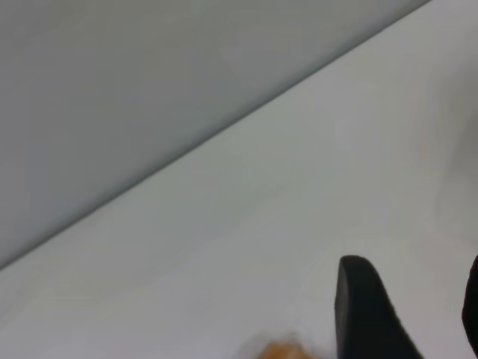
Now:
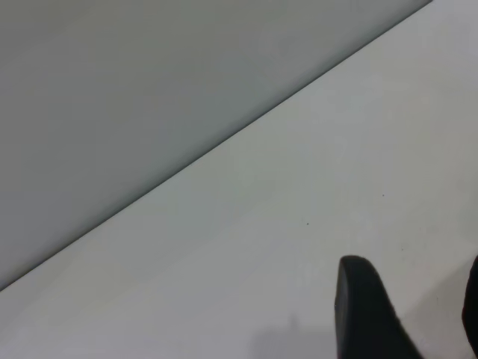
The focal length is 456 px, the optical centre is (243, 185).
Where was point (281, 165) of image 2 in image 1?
[289, 145]
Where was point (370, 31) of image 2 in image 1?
[377, 26]
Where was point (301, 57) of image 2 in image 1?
[311, 46]
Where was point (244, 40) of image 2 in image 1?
[260, 27]
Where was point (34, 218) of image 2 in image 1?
[64, 184]
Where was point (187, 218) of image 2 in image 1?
[202, 191]
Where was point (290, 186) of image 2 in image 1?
[297, 164]
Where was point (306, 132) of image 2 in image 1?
[314, 115]
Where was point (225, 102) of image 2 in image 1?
[240, 86]
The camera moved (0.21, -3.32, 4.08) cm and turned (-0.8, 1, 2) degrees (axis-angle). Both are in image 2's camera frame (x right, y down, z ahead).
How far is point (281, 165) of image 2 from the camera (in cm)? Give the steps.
In image 1: (289, 145)
Lens distortion: small
Without the rotation = (289, 145) rotated by (0.8, -1, -2) degrees = (279, 137)
Shift in y = 137 − 165 = -28 px
Pixels from centre = 137 − 185 = -48 px
Depth = (focal length × move down − pixels from centre × move ahead) / shift = (456 × (-3.32) − (-48) × 4.08) / (-28) = (-1513.92 − (-195.84)) / (-28) = -1318.08 / (-28) = 47.1 cm
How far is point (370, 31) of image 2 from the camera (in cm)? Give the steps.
In image 1: (377, 26)
Lens distortion: small
Without the rotation = (377, 26) rotated by (0.8, -1, -2) degrees = (363, 15)
Shift in y = 15 − 31 = -16 px
Pixels from centre = 15 − 185 = -170 px
Depth = (focal length × move down − pixels from centre × move ahead) / shift = (456 × (-3.32) − (-170) × 4.08) / (-16) = (-1513.92 − (-693.6)) / (-16) = -820.32 / (-16) = 51.3 cm
